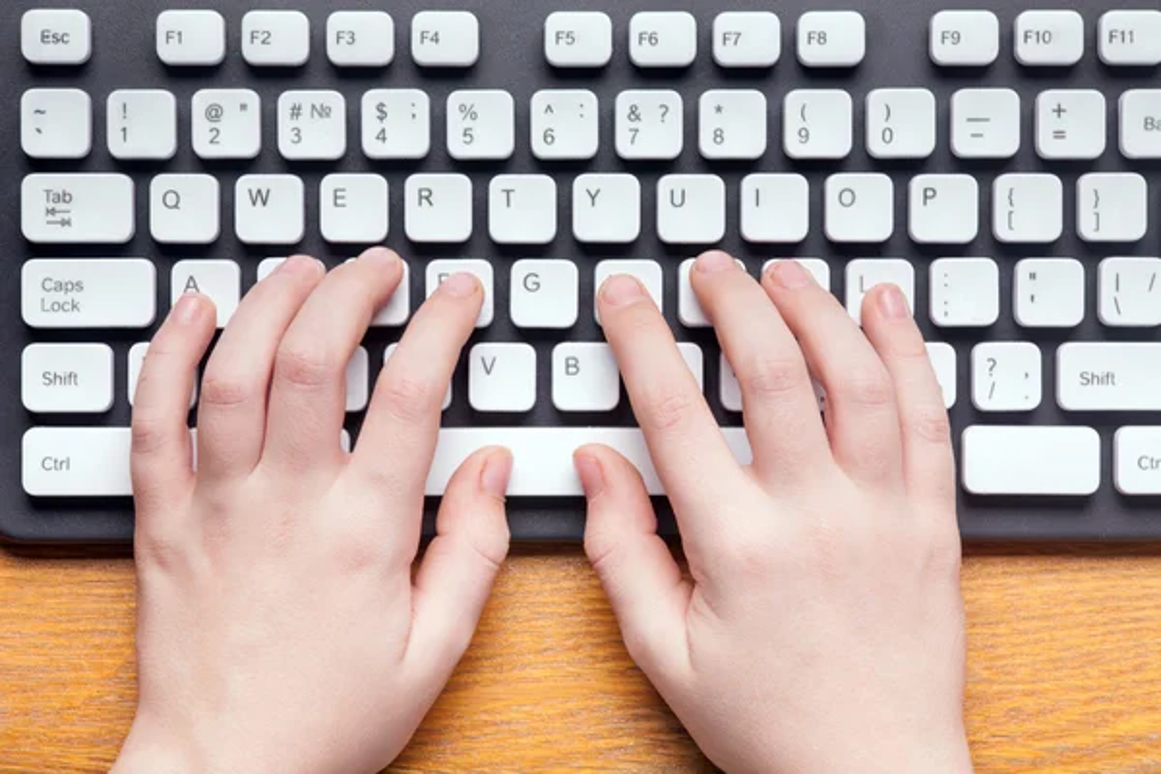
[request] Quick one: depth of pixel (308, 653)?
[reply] 36.4 cm from the camera.
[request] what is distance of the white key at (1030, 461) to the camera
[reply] 37.3 cm, roughly.
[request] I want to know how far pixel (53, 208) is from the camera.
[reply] I'd estimate 37.0 cm.
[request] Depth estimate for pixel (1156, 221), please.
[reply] Pixel (1156, 221) sits about 37.6 cm away.
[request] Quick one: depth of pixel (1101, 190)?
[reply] Somewhere near 37.4 cm.
